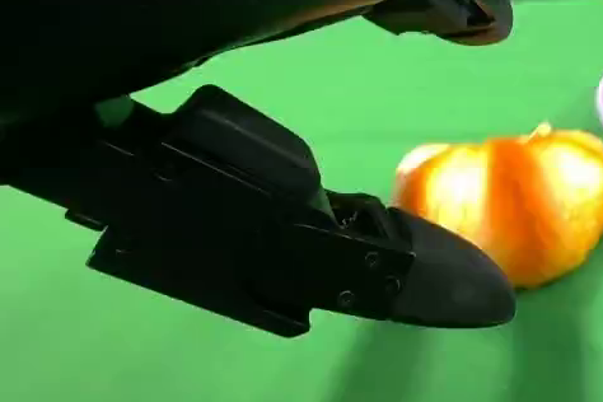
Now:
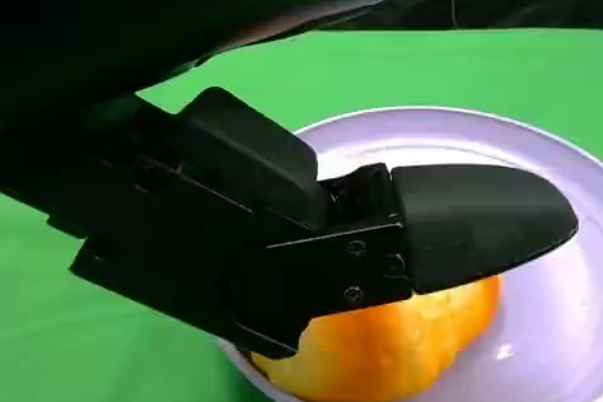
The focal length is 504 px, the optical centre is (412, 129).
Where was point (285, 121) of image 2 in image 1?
[591, 56]
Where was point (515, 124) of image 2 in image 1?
out of view
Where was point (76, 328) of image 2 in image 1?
hidden
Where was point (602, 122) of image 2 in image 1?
out of view
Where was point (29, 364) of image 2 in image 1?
hidden
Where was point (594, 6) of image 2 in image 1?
out of view
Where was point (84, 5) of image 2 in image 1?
on the gripper
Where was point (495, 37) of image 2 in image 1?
out of view
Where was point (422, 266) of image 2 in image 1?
on the gripper
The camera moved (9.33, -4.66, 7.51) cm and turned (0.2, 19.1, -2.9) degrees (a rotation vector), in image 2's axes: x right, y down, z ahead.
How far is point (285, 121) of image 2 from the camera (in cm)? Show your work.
In image 1: (591, 56)
Lens distortion: small
Without the rotation = (591, 56) rotated by (-0.2, -19.1, 2.9) degrees = (419, 67)
Disparity in x = 419 − 285 = 134 px
Pixels from centre = 419 − 412 = 7 px
Depth = (focal length × move right − pixels from centre × move ahead) / disparity = (504 × 9.33 − 7 × 7.51) / 134 = (4702.32 − 52.57) / 134 = 4649.75 / 134 = 34.7 cm
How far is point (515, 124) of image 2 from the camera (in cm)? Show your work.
In image 1: out of view, so can't triangulate
Estimated depth ≈ 28.6 cm
